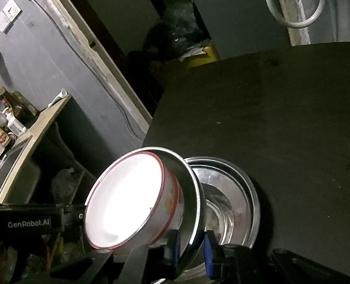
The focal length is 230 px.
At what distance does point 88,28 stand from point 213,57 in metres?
1.02

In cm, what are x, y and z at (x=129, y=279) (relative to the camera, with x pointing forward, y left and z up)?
(6.3, 1.5, -4.3)

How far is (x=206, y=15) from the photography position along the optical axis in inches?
38.02

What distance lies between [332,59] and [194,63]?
4.537ft

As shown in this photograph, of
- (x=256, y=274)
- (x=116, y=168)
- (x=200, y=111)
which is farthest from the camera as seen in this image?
(x=200, y=111)

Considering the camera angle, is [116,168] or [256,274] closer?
[256,274]

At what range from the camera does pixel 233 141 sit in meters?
0.32

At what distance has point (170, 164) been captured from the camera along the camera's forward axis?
0.595 ft

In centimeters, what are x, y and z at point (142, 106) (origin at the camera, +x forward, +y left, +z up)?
(104.4, 15.0, 16.3)

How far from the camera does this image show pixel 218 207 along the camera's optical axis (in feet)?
0.80

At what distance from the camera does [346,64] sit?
1.072 ft

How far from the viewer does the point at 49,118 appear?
2.967ft

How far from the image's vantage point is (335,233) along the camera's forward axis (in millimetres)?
171

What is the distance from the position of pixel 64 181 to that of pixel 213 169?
106.2 centimetres

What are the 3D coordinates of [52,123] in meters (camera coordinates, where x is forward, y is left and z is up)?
(0.946, 0.554, 0.103)

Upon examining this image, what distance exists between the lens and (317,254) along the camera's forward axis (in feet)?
0.55

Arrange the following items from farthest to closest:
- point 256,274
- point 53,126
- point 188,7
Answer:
point 188,7 → point 53,126 → point 256,274

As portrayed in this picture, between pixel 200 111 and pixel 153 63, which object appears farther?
pixel 153 63

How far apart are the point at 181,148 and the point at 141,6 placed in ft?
5.80

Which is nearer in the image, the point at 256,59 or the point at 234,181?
the point at 234,181

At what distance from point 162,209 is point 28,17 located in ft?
3.27

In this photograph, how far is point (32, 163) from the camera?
35.09 inches

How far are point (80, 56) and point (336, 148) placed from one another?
2.952 ft
